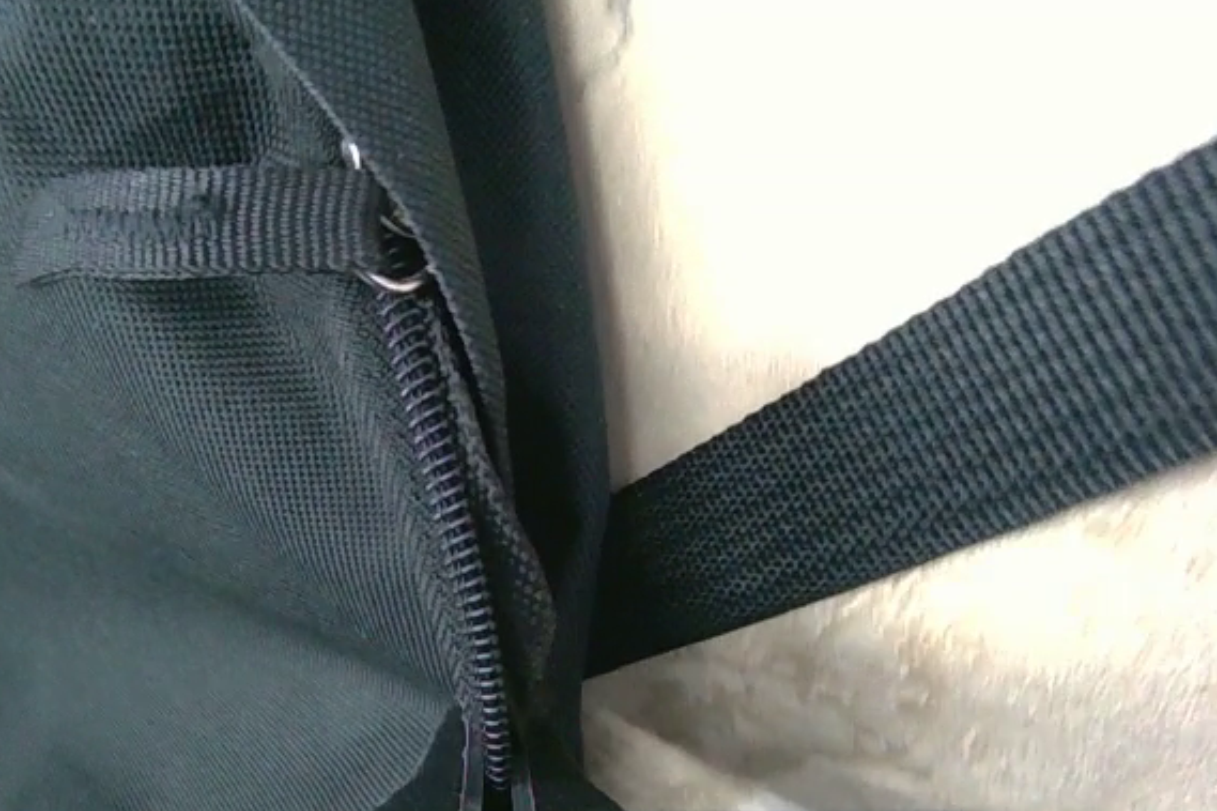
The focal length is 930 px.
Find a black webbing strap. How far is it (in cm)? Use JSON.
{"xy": [1194, 317], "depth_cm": 8.0}
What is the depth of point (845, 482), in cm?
10.7
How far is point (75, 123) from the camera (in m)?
0.125
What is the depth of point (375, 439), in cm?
12.5
